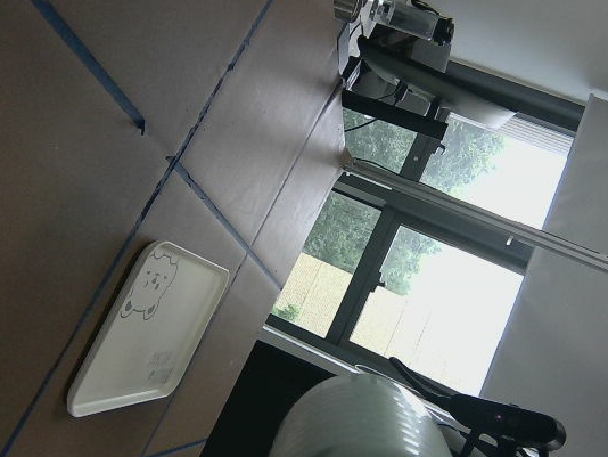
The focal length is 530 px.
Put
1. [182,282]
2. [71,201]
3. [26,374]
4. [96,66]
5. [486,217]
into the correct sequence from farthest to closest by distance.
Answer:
1. [486,217]
2. [182,282]
3. [26,374]
4. [71,201]
5. [96,66]

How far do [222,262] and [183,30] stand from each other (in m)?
0.442

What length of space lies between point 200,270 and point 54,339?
289mm

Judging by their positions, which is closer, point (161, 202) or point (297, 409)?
point (297, 409)

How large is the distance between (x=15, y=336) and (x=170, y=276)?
25.0cm

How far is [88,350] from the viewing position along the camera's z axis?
1.956 ft

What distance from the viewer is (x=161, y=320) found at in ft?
2.434

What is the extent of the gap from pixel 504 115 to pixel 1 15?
88.5 cm

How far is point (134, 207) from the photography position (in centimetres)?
56.8

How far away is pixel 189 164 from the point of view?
0.642 metres

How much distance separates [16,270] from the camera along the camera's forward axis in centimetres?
44.2

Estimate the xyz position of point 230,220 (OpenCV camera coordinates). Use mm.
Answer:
(-116, -13, 841)

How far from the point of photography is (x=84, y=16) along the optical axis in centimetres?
40.0

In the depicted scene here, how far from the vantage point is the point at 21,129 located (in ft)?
1.274

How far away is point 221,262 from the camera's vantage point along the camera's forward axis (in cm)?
87.9

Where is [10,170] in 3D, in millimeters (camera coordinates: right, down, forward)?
(-214, -43, 395)

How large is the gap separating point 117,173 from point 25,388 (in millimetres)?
223

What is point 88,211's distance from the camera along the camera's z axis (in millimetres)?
498

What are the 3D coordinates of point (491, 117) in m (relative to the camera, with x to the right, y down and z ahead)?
(0.389, -0.230, 1.087)

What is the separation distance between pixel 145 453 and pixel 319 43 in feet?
2.466

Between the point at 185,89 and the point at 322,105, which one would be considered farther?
the point at 322,105

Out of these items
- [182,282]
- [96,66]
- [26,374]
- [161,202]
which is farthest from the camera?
[182,282]

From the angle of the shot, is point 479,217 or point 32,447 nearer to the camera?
point 32,447
